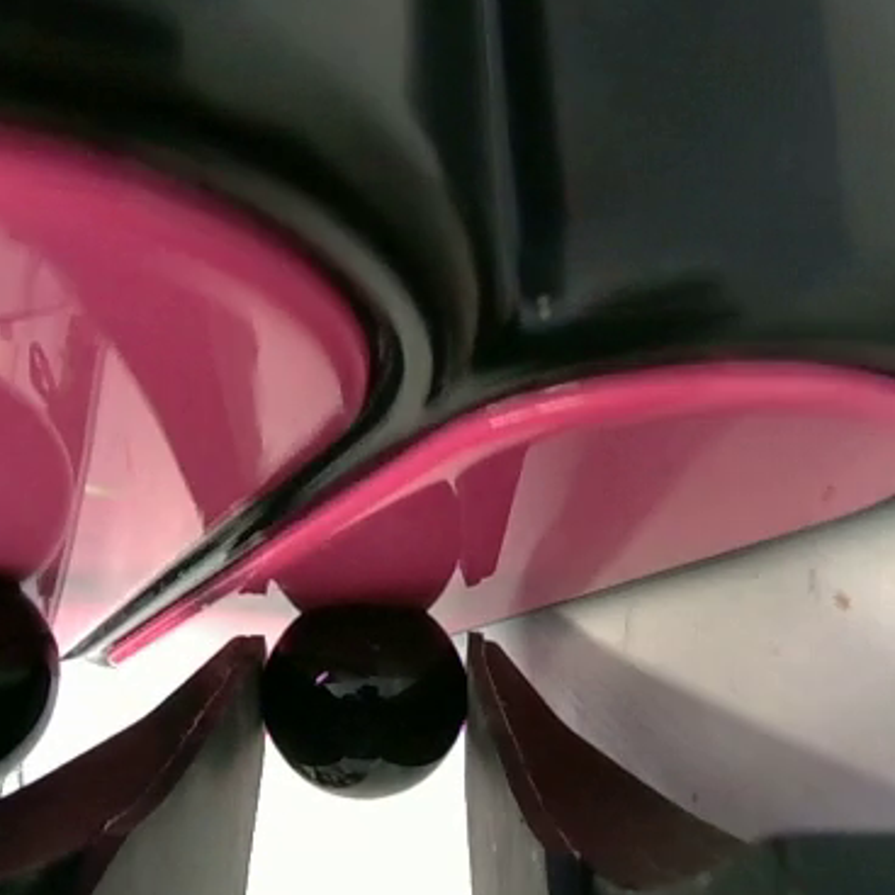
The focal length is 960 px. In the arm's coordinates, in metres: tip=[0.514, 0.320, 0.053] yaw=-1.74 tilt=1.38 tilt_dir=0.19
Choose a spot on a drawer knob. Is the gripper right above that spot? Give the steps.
Drawer knob: pixel (363, 699)
Going straight down, the gripper lands at: (369, 660)
Offset right in the image ≈ 0.016 m
Offset up in the image ≈ -0.008 m
Image right, in the arm's axes = (cos(yaw), sin(yaw)) = (cos(-1.74), sin(-1.74)) = (-0.168, -0.986)
Image up, in the arm's axes = (-sin(yaw), cos(yaw)) = (0.986, -0.168)
Move = offset right × image right + offset up × image up = 0.016 × (-0.168, -0.986) + (-0.008) × (0.986, -0.168) = (-0.011, -0.014) m
New position = tip + move = (0.514, 0.320) + (-0.011, -0.014) = (0.503, 0.306) m
Length of the move = √((-0.011)² + (-0.014)²) = 0.018 m
Lined up (within 0.02 m)? 0.018 < 0.02, so yes
